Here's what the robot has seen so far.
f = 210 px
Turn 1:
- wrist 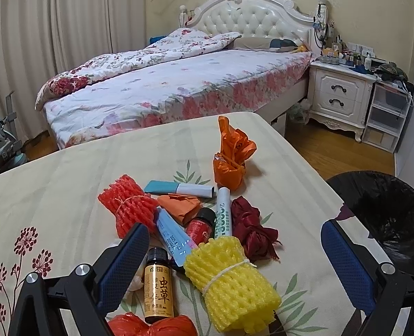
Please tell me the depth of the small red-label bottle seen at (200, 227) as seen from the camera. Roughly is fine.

about 8 inches

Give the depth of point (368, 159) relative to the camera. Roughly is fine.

about 48 inches

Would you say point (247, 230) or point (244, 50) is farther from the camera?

point (244, 50)

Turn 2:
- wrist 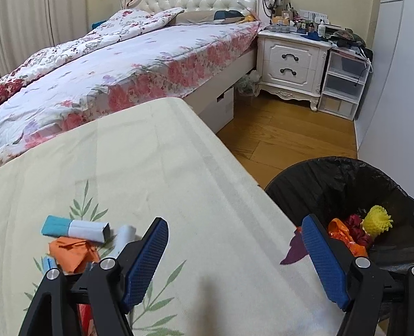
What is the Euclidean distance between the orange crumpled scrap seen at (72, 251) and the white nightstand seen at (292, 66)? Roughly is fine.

about 63 inches

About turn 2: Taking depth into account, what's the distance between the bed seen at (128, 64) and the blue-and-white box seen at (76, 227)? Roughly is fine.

about 25 inches

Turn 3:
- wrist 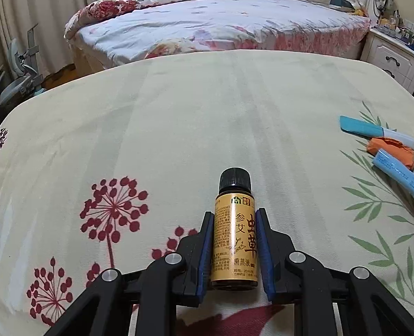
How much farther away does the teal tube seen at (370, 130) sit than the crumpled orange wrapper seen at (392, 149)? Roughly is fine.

about 1 inch

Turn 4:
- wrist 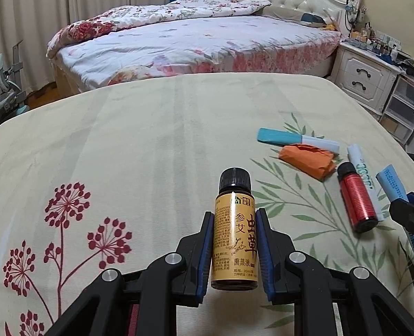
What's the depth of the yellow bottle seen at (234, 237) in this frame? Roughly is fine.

about 4 inches

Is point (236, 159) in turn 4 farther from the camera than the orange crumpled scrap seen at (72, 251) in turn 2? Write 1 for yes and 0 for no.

1

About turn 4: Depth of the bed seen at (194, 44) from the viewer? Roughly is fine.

about 22 inches

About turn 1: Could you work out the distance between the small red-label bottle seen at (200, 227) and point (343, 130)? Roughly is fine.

about 72 inches

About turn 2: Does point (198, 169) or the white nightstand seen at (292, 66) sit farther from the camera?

the white nightstand seen at (292, 66)

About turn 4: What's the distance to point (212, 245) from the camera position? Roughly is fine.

about 4 inches

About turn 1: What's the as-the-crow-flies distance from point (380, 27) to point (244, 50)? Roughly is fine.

about 51 inches

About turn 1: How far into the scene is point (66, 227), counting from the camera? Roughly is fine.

about 9 inches

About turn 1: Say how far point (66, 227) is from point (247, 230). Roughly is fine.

about 9 inches

